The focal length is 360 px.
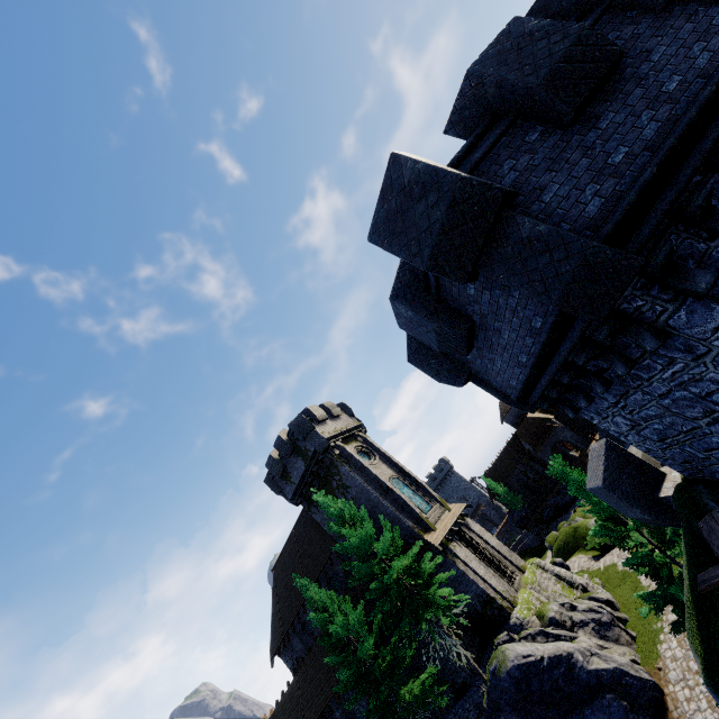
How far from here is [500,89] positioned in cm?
550

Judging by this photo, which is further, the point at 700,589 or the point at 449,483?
the point at 449,483

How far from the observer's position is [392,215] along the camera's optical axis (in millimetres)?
5559

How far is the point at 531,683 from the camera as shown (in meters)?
16.8

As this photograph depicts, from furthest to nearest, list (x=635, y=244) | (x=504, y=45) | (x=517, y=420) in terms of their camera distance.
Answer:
(x=517, y=420) > (x=504, y=45) > (x=635, y=244)

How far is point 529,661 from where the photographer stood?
17219 mm

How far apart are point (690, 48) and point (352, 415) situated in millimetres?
31373

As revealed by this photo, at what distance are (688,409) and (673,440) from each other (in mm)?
1448

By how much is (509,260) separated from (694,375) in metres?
3.09

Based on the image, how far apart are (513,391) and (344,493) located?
73.9 feet

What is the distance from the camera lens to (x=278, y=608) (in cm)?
3450

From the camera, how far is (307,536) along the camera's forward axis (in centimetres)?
3291

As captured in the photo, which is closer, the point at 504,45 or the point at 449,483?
the point at 504,45

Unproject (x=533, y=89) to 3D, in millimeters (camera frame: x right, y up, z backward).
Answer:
(2506, 3902, -5191)

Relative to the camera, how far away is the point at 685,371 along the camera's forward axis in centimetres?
512

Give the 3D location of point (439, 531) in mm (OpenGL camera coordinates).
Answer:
(5736, -12314, -25672)

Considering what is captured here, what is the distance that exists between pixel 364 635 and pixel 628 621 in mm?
15625

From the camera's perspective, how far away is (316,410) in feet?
104

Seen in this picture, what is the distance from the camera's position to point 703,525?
536cm

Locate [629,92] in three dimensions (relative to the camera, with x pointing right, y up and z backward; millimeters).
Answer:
(3963, 3914, -5273)

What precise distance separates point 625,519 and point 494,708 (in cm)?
1130

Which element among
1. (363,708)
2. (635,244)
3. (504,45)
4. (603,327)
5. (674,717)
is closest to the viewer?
(635,244)

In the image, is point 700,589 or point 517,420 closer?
point 700,589
